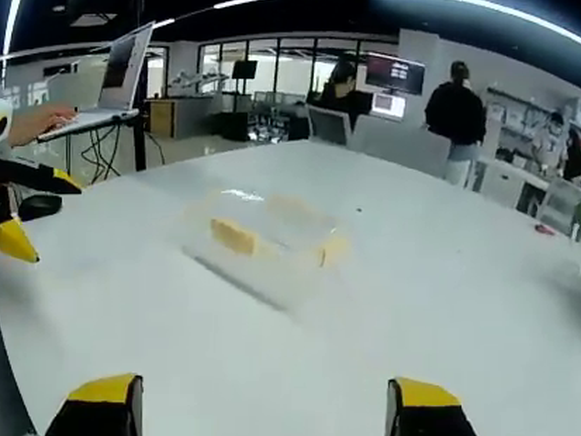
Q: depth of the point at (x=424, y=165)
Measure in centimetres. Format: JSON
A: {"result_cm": 113}
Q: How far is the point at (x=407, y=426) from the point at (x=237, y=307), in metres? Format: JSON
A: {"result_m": 0.24}
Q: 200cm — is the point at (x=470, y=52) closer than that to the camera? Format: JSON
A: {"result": false}
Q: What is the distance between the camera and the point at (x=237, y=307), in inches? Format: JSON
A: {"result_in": 11}
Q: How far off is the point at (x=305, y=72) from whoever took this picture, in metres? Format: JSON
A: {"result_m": 4.96}
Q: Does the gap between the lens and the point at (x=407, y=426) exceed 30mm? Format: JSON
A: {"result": true}
